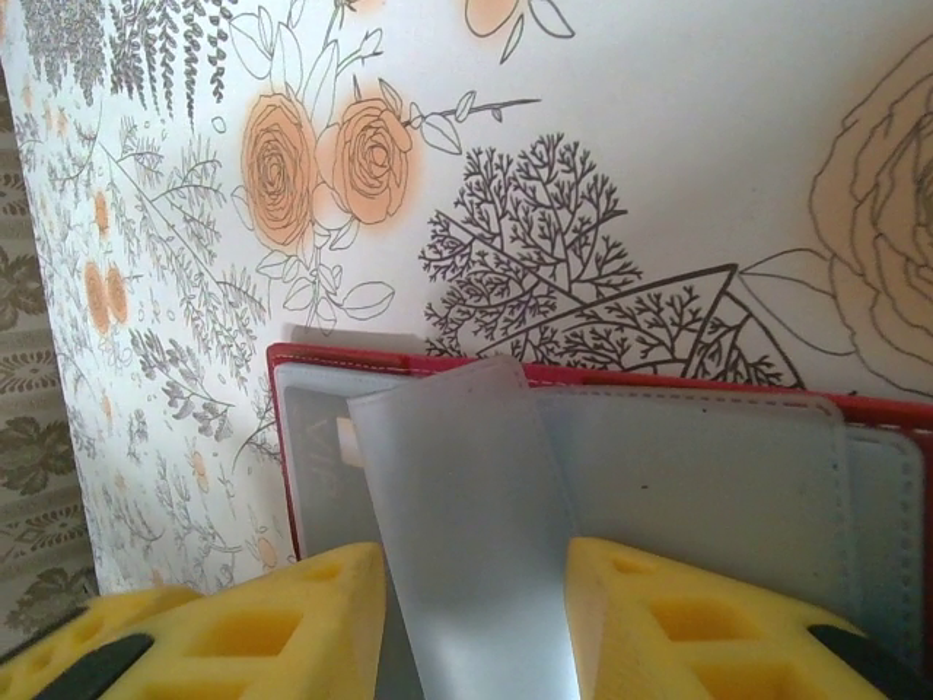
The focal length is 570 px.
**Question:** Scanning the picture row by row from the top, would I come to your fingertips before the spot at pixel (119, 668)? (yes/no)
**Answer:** Yes.

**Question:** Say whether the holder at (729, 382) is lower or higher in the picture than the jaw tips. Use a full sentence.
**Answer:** The holder at (729, 382) is higher in the picture.

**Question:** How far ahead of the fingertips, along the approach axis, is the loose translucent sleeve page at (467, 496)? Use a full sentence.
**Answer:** Along the tool axis, the loose translucent sleeve page at (467, 496) sits beyond the tool tip by 0.6 cm.

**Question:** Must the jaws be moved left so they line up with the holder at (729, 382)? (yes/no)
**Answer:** No

